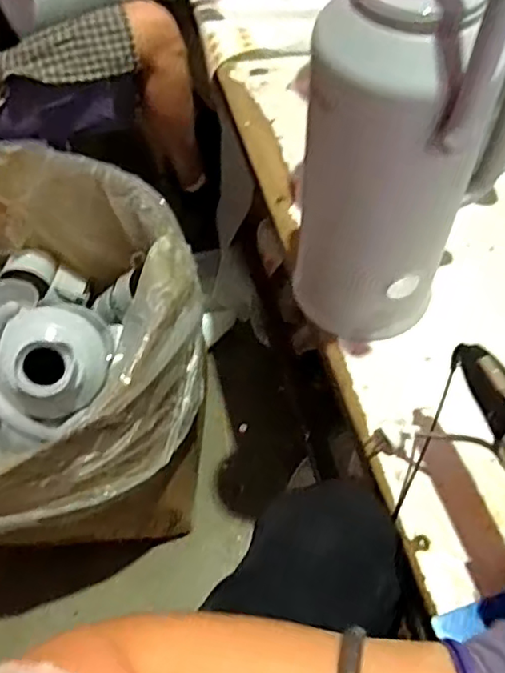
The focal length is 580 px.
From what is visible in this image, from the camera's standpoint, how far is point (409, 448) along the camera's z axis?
605 mm

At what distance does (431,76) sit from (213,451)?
1015 millimetres

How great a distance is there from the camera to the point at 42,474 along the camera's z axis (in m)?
0.749

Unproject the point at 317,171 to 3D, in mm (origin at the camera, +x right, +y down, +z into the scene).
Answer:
(65, -159, 563)

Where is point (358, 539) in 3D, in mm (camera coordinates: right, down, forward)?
(98, 185, 515)

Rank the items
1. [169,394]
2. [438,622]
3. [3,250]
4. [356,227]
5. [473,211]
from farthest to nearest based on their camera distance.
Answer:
[3,250] > [169,394] > [473,211] > [356,227] > [438,622]

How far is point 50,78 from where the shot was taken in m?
1.043

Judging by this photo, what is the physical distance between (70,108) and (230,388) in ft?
2.235

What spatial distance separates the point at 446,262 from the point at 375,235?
208 mm

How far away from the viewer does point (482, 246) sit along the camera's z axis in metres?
0.752

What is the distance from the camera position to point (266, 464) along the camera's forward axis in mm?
1297

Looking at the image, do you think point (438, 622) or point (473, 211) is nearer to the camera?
point (438, 622)

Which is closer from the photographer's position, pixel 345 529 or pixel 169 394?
pixel 345 529

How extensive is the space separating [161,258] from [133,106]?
43.3 cm

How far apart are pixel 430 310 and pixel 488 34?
1.222 ft

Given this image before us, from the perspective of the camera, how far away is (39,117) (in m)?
1.090

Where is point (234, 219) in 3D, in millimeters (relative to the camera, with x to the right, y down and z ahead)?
(-39, -276, 1396)

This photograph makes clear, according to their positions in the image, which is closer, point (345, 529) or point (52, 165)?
point (345, 529)

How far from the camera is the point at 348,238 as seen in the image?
595 mm

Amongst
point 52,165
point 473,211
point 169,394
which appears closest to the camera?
point 473,211

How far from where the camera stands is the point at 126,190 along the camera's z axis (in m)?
0.966

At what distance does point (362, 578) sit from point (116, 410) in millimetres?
394

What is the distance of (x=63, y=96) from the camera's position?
1.081 metres
